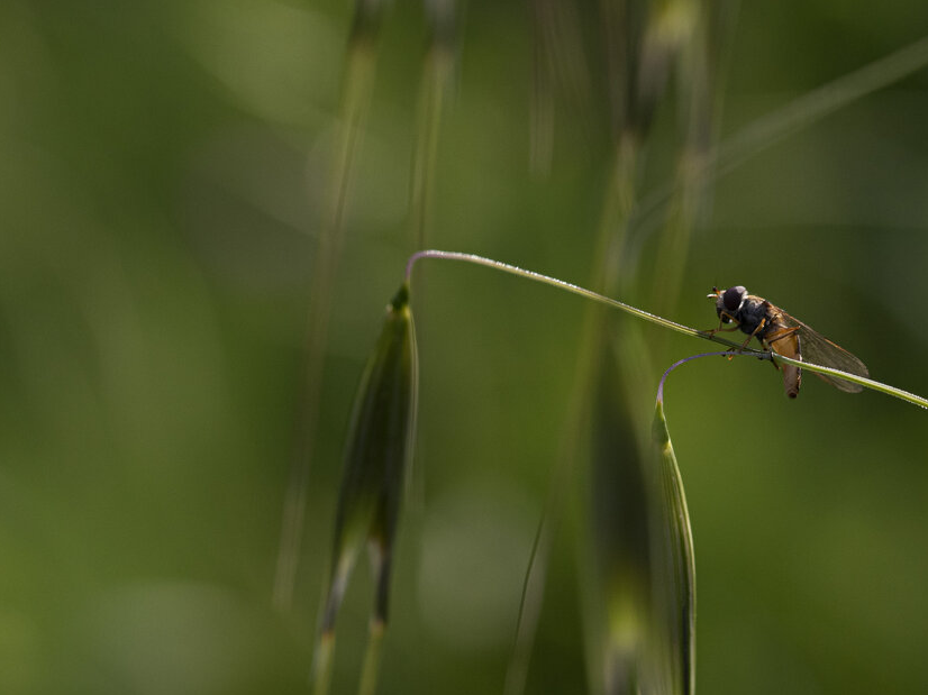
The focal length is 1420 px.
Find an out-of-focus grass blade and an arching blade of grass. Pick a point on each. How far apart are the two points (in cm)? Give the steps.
Out-of-focus grass blade: pixel (323, 312), depth ≈ 8.1 cm
Arching blade of grass: pixel (806, 364), depth ≈ 6.4 cm
Gap in the image plane ≈ 2.6 cm
Depth gap = 8.1 - 6.4 = 1.7 cm
Total distance = √(gap in the image plane² + depth gap²) = √(2.6² + 1.7²) = 3.1 cm
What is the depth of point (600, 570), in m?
0.08
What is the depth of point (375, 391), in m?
0.08
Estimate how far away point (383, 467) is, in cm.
7.9
